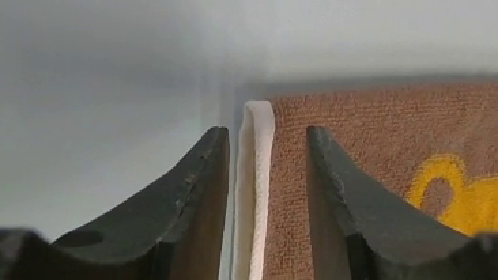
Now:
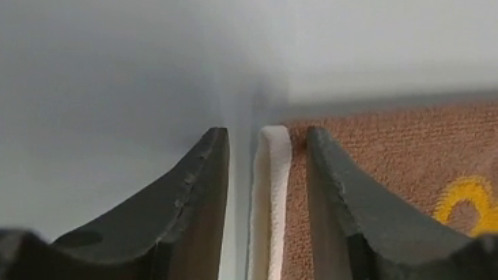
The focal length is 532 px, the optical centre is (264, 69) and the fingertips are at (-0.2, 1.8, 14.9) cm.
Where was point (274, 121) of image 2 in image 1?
[257, 96]
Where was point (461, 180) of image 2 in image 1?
[436, 157]
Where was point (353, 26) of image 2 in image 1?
[330, 11]
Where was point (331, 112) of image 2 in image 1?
[311, 89]
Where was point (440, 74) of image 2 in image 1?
[414, 56]
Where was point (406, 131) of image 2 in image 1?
[382, 107]
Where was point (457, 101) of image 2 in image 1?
[431, 81]
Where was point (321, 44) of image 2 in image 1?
[300, 27]
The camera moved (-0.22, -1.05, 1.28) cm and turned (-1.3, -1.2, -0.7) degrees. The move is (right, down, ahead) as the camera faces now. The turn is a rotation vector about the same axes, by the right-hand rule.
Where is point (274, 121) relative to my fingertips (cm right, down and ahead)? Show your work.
Same point in image 1: (257, 96)
Lens distortion: small
With the camera's turn undone = (257, 96) rotated by (1.3, 1.2, 0.7) degrees = (268, 84)
Disparity in y = 84 − 121 = -37 px
Pixels from centre = 84 − 69 = 15 px
Depth = (focal length × move down − pixels from centre × move ahead) / disparity = (532 × (-1.05) − 15 × 1.28) / (-37) = (-558.6 − 19.2) / (-37) = -577.8 / (-37) = 15.6 cm
Right of the camera = (x − centre x) × depth / focal length = (274 − 264) × 15.6 / 532 = 0.3 cm
Down from the camera = (y − centre y) × depth / focal length = (121 − 69) × 15.6 / 532 = 1.5 cm
Offset = (right, down, depth) − fingertips = (0.3, 1.5, 15.6) − (-0.2, 1.8, 14.9) = (0.5, -0.3, 0.7) cm
Is that point where the fingertips would close? maybe
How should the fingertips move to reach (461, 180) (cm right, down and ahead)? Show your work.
Same point in image 1: (436, 157)
Lens distortion: small
With the camera's turn undone = (436, 157) rotated by (1.3, 1.2, 0.7) degrees = (447, 147)
Disparity in y = 147 − 180 = -33 px
Pixels from centre = 147 − 69 = 78 px
Depth = (focal length × move down − pixels from centre × move ahead) / disparity = (532 × (-1.05) − 78 × 1.28) / (-33) = (-558.6 − 99.84) / (-33) = -658.44 / (-33) = 20.0 cm
Right of the camera = (x − centre x) × depth / focal length = (461 − 264) × 20.0 / 532 = 7.4 cm
Down from the camera = (y − centre y) × depth / focal length = (180 − 69) × 20.0 / 532 = 4.2 cm
Offset = (right, down, depth) − fingertips = (7.4, 4.2, 20.0) − (-0.2, 1.8, 14.9) = (7.6, 2.4, 5.1) cm
Is that point where the fingertips would close? no
